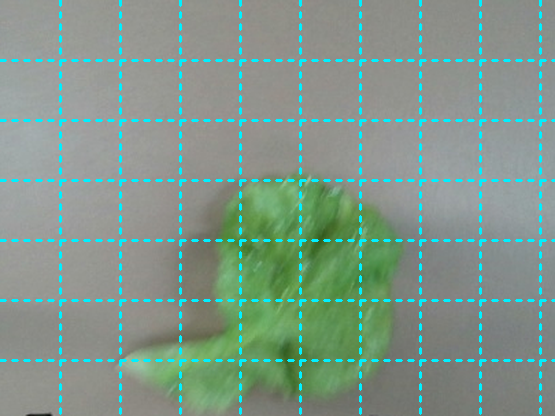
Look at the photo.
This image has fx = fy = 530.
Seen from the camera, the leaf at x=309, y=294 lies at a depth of 30.3 cm.
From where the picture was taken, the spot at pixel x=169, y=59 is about 29.6 cm away.
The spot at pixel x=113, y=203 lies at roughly 29.3 cm from the camera.
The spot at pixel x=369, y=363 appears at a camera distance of 30.7 cm.
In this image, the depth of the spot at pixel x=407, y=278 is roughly 32.6 cm.
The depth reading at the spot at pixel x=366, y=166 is 31.8 cm.
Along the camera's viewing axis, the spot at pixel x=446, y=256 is 32.9 cm out.
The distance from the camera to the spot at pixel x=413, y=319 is 32.7 cm.
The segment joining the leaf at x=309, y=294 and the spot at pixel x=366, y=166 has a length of 8.3 cm.
